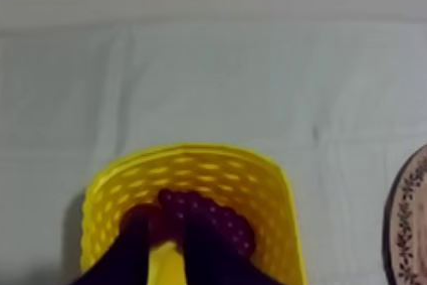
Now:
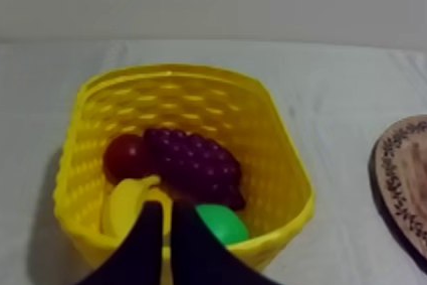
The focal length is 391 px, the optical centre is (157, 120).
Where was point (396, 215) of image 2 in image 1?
[398, 276]
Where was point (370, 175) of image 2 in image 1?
[384, 221]
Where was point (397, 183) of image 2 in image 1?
[408, 235]
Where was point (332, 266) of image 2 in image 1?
out of view
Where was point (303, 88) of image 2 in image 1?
[329, 93]
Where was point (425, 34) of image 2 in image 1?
out of view
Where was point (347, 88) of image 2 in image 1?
[376, 90]
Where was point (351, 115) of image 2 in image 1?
[376, 134]
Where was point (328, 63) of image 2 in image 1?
[358, 51]
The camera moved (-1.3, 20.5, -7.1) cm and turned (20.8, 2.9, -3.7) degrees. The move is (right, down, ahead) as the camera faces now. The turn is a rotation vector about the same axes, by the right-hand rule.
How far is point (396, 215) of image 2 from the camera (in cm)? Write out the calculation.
Match in image 1: (398, 276)
Lens distortion: too large to triangulate
Depth ~ 34.8 cm
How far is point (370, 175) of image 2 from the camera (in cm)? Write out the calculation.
Match in image 1: (384, 221)
Lens distortion: too large to triangulate
Depth ~ 40.8 cm
